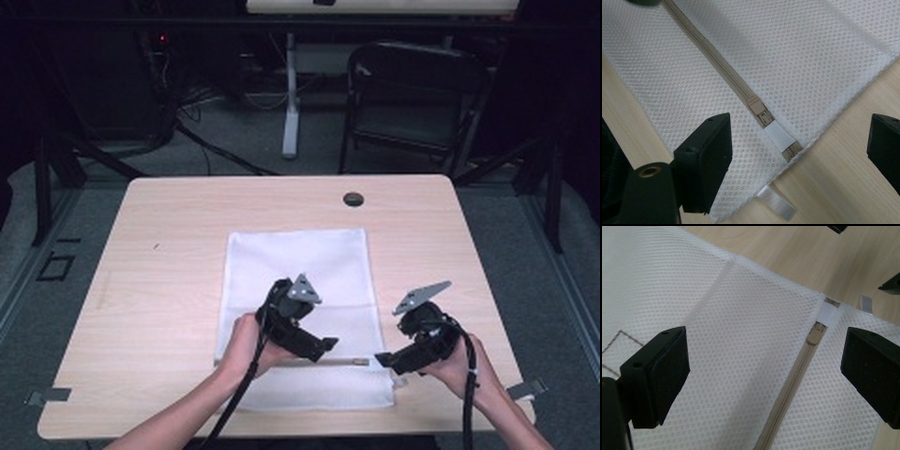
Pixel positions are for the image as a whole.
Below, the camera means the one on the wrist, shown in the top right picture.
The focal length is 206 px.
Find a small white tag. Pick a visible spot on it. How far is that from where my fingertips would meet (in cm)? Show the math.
Where the fingertips would meet: at (798, 125), depth: about 11.2 cm
Small white tag: at (777, 203), depth: about 15.7 cm
Forward = object depth - fingertip depth = 15.7 - 11.2 = 4.5 cm
Right of the fingertips: about -1.3 cm
Down from the fingertips: about 6.3 cm
Total distance = sqrt(forward^2 + right^2 + down^2) = sqrt(4.5^2 + (-1.3)^2 + 6.3^2) = 7.9 cm
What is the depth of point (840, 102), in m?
0.170
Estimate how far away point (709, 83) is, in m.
0.186
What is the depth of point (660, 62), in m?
0.196
